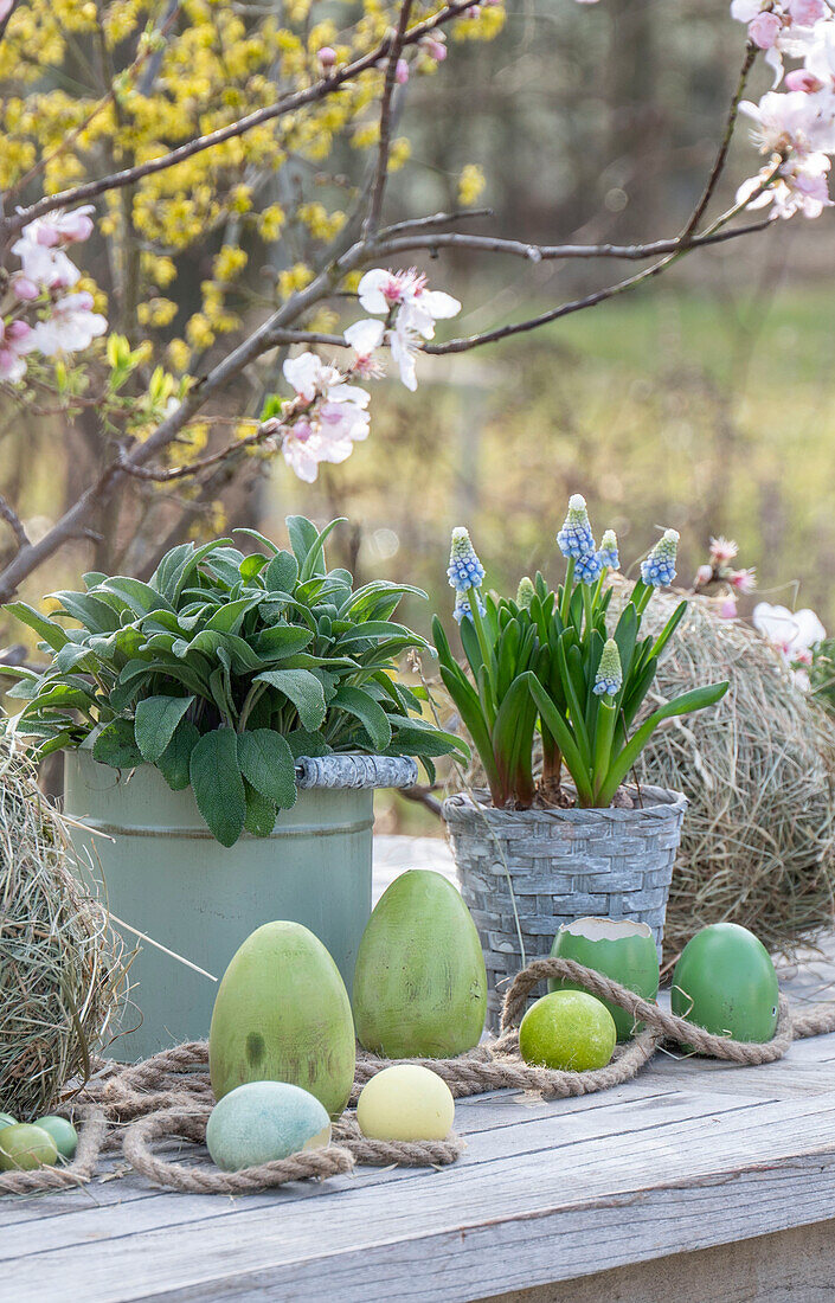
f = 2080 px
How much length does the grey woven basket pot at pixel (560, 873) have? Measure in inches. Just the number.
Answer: 4.5
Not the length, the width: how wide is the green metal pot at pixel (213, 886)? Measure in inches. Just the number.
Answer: 5.1
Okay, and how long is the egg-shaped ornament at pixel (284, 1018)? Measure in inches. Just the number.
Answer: 3.5
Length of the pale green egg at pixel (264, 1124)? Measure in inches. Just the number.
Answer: 2.0
